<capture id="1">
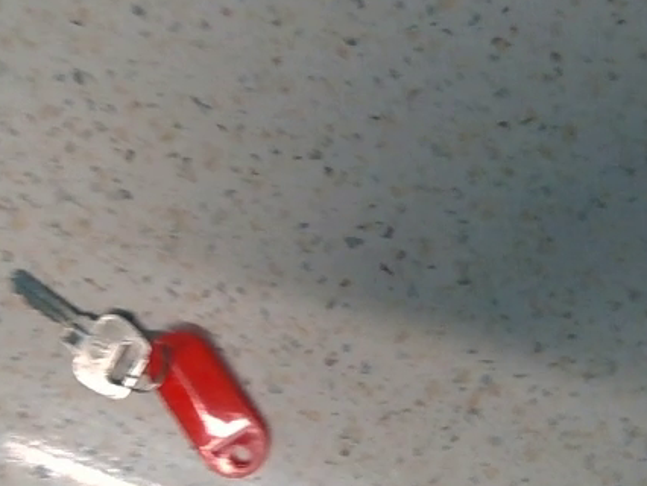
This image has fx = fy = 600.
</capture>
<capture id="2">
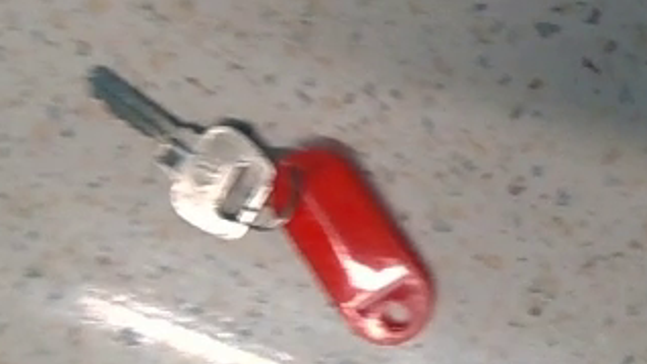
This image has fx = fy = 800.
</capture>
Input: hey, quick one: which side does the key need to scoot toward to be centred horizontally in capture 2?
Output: right
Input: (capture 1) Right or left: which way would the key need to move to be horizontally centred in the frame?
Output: right
